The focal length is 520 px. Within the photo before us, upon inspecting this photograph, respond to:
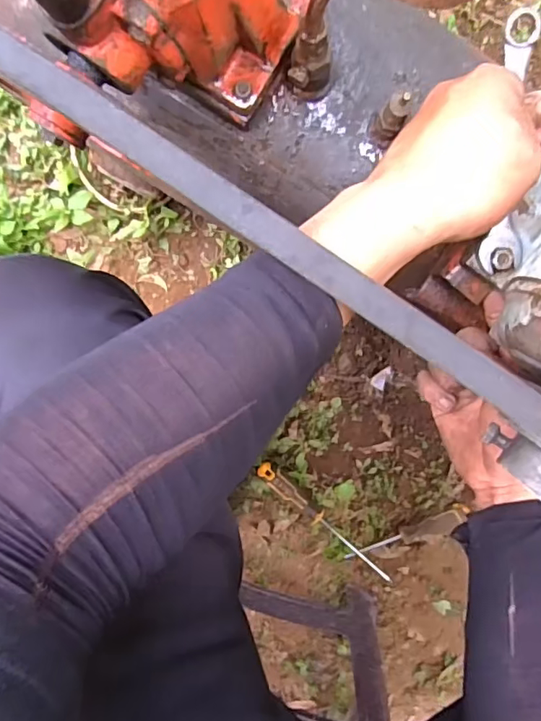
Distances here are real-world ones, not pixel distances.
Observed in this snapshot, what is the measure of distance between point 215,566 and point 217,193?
0.238 metres

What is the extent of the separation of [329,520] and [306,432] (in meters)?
0.131

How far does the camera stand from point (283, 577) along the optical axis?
2.442 feet

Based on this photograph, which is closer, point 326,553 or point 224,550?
point 224,550

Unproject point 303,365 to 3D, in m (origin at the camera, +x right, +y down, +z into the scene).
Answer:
(0.015, 0.003, 0.240)

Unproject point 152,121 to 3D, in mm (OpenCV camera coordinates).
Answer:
(-91, -182, 398)

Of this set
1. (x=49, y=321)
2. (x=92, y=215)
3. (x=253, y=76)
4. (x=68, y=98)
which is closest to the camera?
(x=68, y=98)

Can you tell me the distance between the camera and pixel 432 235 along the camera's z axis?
25.2 centimetres

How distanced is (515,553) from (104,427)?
0.279 metres

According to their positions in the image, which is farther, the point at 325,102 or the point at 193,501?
the point at 325,102

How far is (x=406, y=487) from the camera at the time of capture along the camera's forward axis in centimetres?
71.4

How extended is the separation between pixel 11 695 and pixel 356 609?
24.89 inches

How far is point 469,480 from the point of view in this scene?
0.372m

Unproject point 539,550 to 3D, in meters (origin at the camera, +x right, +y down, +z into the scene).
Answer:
(0.173, 0.123, 0.335)

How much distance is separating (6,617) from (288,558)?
617 mm

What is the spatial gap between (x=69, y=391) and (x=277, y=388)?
87 millimetres

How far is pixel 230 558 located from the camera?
0.361 m

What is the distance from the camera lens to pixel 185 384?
0.686ft

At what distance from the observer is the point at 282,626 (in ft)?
2.491

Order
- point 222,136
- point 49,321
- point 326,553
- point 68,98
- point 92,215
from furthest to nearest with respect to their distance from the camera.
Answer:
point 326,553, point 92,215, point 222,136, point 49,321, point 68,98

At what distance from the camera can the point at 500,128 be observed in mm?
255

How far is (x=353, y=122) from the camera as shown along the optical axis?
0.369m

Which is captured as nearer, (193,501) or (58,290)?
(193,501)
